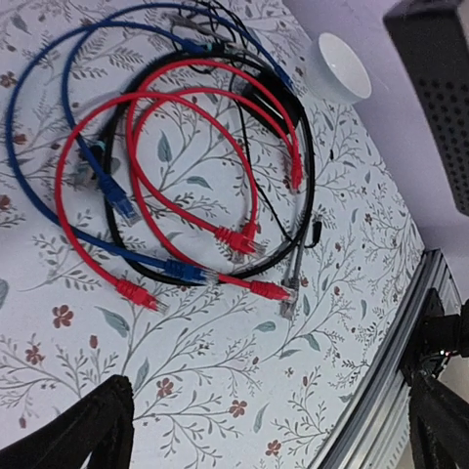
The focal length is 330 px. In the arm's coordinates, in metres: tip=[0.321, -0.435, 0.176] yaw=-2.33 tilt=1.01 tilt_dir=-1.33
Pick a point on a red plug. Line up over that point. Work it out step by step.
Red plug: at (127, 288)
Going straight down, the gripper lands at: (118, 360)
Offset right in the picture ≈ 0.000 m
Offset up in the picture ≈ 0.054 m
Picture right, in the arm's axes = (cos(yaw), sin(yaw)) = (cos(-2.33), sin(-2.33)) = (-0.688, -0.725)
Picture up, in the arm's axes = (-sin(yaw), cos(yaw)) = (0.725, -0.688)
Move = offset right · picture right + offset up · picture up = 0.000 · (-0.688, -0.725) + 0.054 · (0.725, -0.688) = (0.039, -0.037) m
Goal = tip + move = (0.321, -0.435) + (0.039, -0.037) = (0.360, -0.472) m
Distance to move = √(0.039² + (-0.037)²) = 0.054 m
Lined up before moving (within 0.02 m)? 0.054 ≥ 0.02, so no
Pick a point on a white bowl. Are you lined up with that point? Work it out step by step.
White bowl: at (328, 80)
Going straight down, the gripper lands at: (118, 360)
Offset right in the picture ≈ 0.207 m
Offset up in the picture ≈ 0.357 m
Picture right, in the arm's axes = (cos(yaw), sin(yaw)) = (cos(-2.33), sin(-2.33)) = (-0.688, -0.725)
Picture up, in the arm's axes = (-sin(yaw), cos(yaw)) = (0.725, -0.688)
Move = offset right · picture right + offset up · picture up = 0.207 · (-0.688, -0.725) + 0.357 · (0.725, -0.688) = (0.116, -0.396) m
Goal = tip + move = (0.321, -0.435) + (0.116, -0.396) = (0.437, -0.831) m
Distance to move = √(0.116² + (-0.396)²) = 0.413 m
Lined up (within 0.02 m)? 0.413 ≥ 0.02, so no
